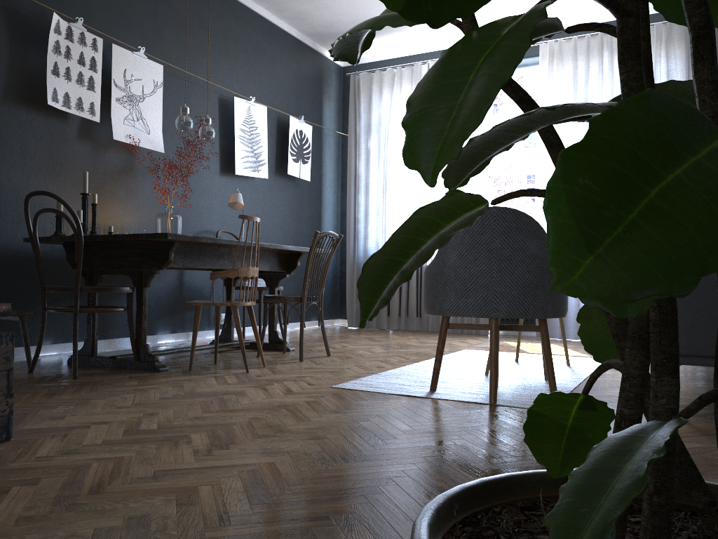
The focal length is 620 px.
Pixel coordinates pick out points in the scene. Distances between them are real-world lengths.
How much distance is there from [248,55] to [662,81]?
3.64 m

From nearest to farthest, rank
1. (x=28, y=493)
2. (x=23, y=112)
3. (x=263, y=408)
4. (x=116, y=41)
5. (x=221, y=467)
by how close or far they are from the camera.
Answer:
(x=28, y=493) < (x=221, y=467) < (x=263, y=408) < (x=23, y=112) < (x=116, y=41)

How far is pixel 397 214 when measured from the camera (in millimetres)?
6546

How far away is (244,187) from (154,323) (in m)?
1.56

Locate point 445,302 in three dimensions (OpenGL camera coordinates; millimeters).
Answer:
(373, -101, -2677)

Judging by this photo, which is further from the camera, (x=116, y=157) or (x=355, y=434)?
(x=116, y=157)

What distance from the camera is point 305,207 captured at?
644 centimetres

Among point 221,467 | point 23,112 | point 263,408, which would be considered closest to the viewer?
point 221,467

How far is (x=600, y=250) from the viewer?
1.01 ft

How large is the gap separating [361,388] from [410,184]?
13.1ft

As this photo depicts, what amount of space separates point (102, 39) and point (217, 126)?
128 cm

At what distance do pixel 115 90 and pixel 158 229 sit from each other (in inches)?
38.2

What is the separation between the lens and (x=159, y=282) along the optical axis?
4.68 meters

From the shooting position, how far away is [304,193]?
253 inches

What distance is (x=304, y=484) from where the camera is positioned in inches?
59.4

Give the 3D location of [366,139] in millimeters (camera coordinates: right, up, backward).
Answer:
(80, 1512, -6714)

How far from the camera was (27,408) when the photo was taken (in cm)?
235

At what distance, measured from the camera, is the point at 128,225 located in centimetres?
441

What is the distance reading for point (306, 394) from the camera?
8.96 feet

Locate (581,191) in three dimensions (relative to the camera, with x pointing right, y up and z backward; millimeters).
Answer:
(110, 44, -308)

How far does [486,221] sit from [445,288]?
0.34 meters

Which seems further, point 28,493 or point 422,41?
point 422,41

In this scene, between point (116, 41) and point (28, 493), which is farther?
point (116, 41)
